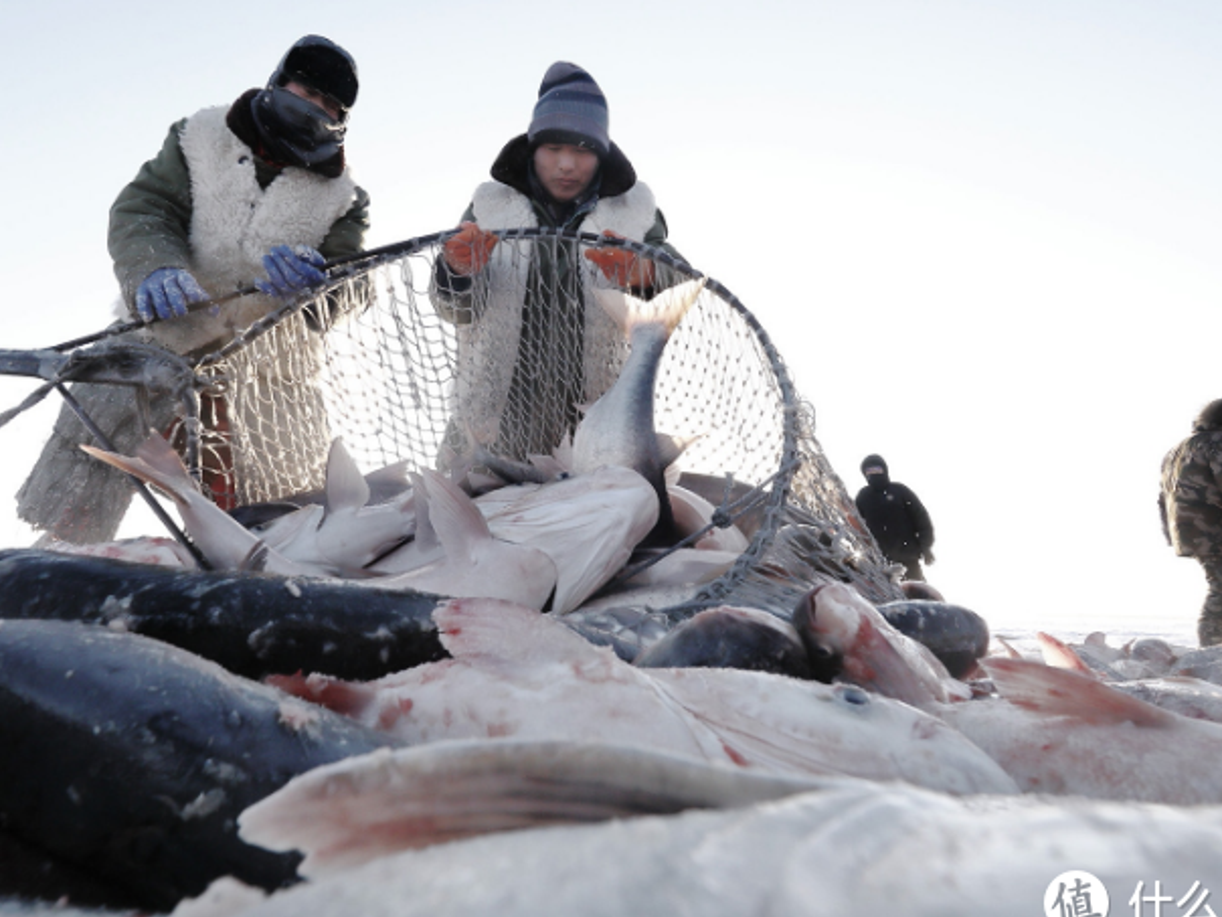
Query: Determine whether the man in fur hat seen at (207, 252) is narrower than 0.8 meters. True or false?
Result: true
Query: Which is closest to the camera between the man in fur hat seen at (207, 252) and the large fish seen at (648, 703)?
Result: the large fish
